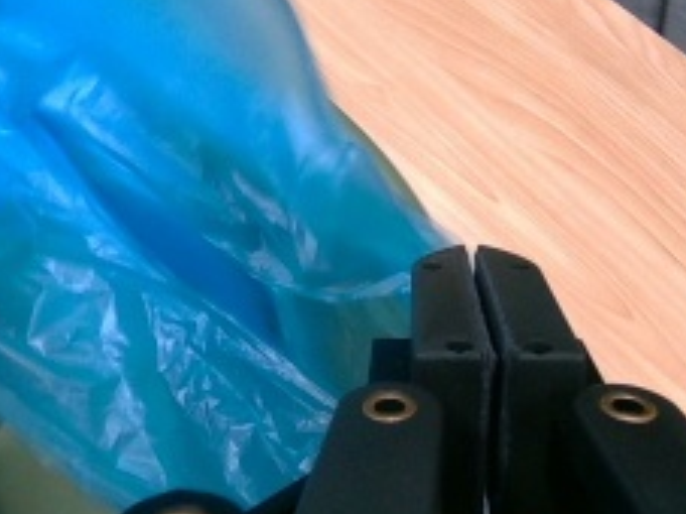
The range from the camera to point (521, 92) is 41 centimetres.
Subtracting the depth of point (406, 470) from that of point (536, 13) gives 38 centimetres.
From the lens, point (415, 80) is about 41 centimetres away.
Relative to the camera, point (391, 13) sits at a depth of 44 centimetres.
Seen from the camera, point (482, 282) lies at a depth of 11 centimetres.
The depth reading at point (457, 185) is 38 centimetres.
